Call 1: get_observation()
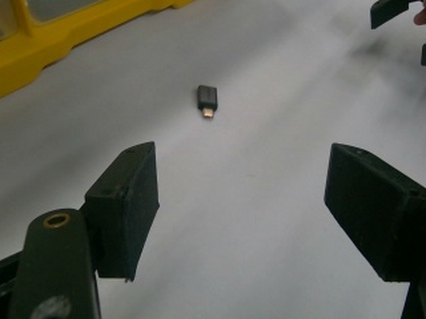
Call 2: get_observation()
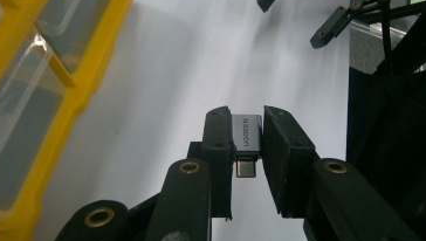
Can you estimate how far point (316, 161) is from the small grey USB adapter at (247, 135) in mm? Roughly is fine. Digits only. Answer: 36
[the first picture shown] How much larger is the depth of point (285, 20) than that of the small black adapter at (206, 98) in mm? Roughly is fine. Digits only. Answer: 97
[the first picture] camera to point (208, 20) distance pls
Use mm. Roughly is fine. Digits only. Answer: 270
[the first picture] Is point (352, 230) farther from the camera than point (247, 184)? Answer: No.
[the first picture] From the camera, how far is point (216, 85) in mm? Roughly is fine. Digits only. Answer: 234
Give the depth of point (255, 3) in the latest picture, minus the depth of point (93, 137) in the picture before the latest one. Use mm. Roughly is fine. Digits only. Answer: 153
